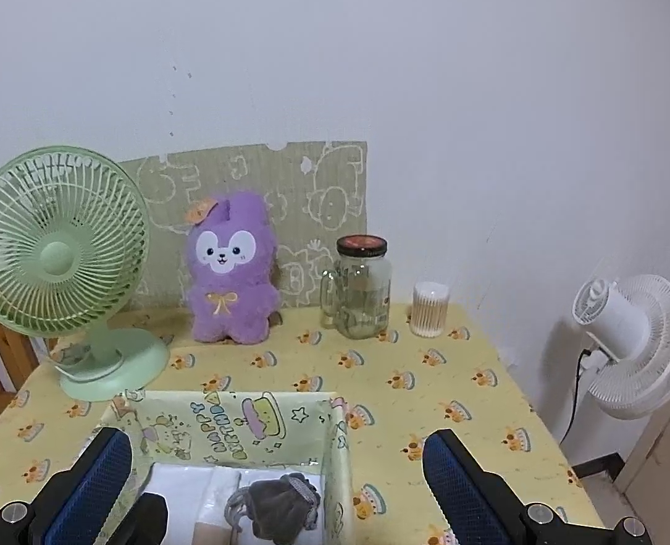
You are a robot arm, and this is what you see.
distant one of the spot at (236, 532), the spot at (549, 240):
The spot at (549, 240)
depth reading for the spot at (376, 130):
574mm
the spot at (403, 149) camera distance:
589mm
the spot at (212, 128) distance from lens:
540mm
